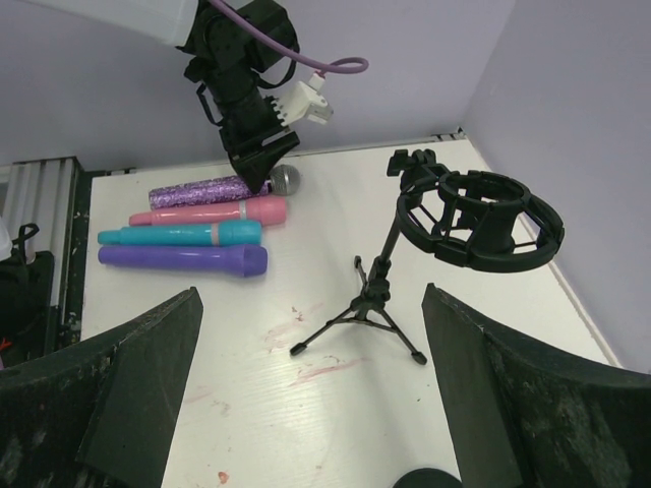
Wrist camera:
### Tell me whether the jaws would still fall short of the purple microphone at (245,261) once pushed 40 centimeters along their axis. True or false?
false

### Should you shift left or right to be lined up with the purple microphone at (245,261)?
left

